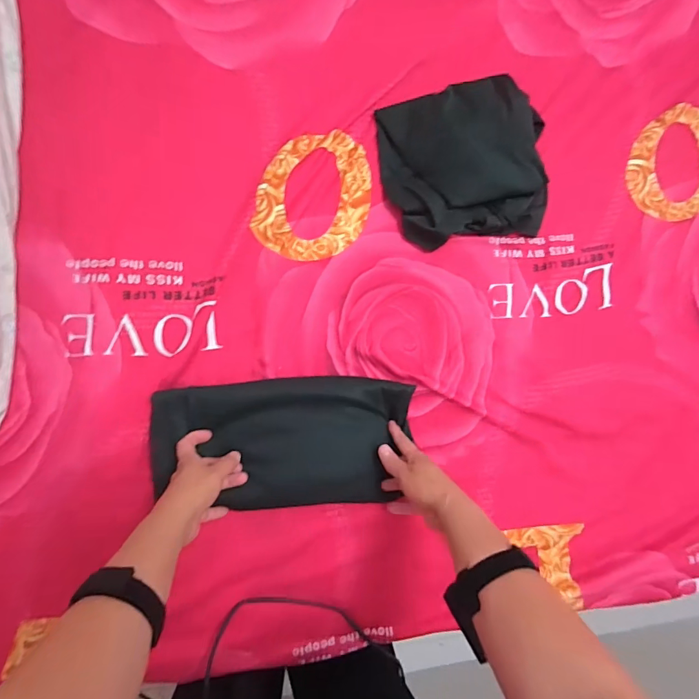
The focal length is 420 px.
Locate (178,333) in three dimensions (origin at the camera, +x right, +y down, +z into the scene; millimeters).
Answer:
(-219, -21, 544)

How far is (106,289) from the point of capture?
52.7cm

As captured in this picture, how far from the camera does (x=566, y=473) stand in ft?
2.03

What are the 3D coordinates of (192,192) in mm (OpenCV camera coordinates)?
(-210, -210, 567)

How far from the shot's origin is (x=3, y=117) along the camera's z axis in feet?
1.61

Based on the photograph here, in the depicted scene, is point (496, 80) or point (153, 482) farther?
point (496, 80)

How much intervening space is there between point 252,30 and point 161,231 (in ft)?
1.00

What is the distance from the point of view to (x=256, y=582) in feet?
1.77

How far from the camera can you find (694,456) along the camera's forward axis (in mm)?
636

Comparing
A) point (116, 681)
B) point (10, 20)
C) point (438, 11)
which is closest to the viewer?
point (116, 681)

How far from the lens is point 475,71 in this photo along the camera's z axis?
61.8 cm

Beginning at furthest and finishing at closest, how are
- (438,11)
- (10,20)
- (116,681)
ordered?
1. (438,11)
2. (10,20)
3. (116,681)

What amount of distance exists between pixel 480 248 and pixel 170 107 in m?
0.47

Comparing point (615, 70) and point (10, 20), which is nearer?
point (10, 20)

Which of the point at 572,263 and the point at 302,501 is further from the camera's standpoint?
the point at 572,263

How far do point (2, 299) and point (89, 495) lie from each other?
0.25 metres

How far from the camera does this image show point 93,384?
0.53 meters

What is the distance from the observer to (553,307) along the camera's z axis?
2.057 ft

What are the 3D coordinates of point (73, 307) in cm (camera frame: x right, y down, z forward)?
(-34.4, -5.2, 52.9)

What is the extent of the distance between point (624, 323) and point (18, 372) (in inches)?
32.73

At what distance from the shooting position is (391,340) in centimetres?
58.8

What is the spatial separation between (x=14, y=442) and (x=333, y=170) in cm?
52.4

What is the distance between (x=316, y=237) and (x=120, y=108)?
0.992 ft
